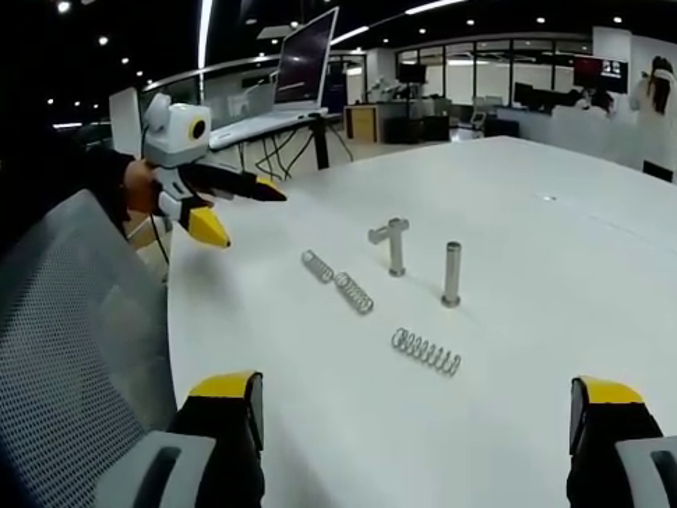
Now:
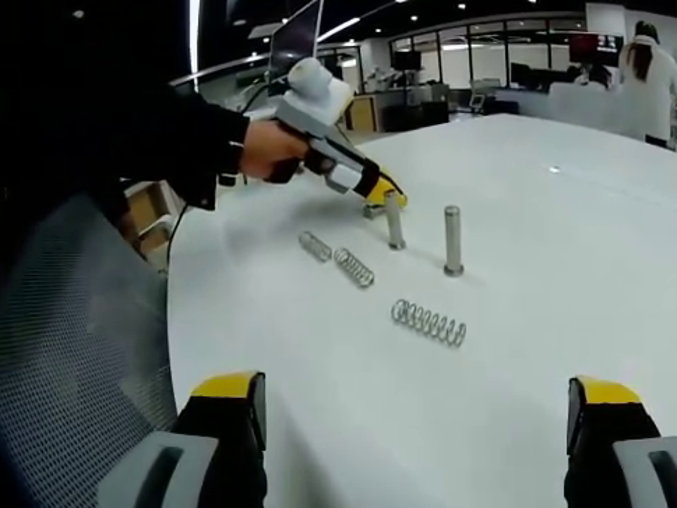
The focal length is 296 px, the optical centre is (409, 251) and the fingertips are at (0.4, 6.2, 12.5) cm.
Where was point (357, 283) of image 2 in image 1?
[357, 309]
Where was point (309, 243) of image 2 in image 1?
[311, 262]
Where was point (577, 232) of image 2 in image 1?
[571, 267]
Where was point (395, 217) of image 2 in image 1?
[398, 244]
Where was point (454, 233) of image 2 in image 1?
[454, 267]
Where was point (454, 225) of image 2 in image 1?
[454, 260]
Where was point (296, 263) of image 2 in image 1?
[298, 283]
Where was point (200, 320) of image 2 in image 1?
[202, 335]
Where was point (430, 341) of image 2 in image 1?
[426, 369]
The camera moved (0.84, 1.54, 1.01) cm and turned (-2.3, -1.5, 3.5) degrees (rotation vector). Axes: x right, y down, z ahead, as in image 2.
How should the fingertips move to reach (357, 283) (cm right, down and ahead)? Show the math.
Same point in image 1: (357, 309)
Lens distortion: small
With the camera's turn undone = (357, 309) rotated by (2.3, 1.5, -3.5) degrees = (369, 299)
Parallax in y = 299 - 283 = 16 px
Pixels from centre = 299 - 251 = 48 px
Depth = (focal length * move down - pixels from centre * move ahead) / parallax = (296 * 1.54 - 48 * 1.01) / 16 = (455.84 - 48.48) / 16 = 407.36 / 16 = 25.5 cm
Right of the camera = (x - centre x) * depth / focal length = (357 - 409) * 25.5 / 296 = -4.5 cm
Down from the camera = (y - centre y) * depth / focal length = (283 - 251) * 25.5 / 296 = 2.8 cm
From the fingertips = (right, down, depth) - fingertips = (-4.5, 2.8, 25.5) - (0.4, 6.2, 12.5) = (-4.9, -3.4, 13.0) cm
Between the fingers? no
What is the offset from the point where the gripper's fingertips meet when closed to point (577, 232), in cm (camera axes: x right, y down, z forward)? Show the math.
Same point in image 1: (571, 267)
Lens distortion: too large to triangulate
Depth ~ 28.1 cm
Right of the camera ~ 18.0 cm
Down from the camera ~ -2.1 cm
From the fingertips = (right, down, depth) - fingertips = (18.0, -2.1, 28.1) - (0.4, 6.2, 12.5) = (17.6, -8.3, 15.6) cm
Between the fingers? no
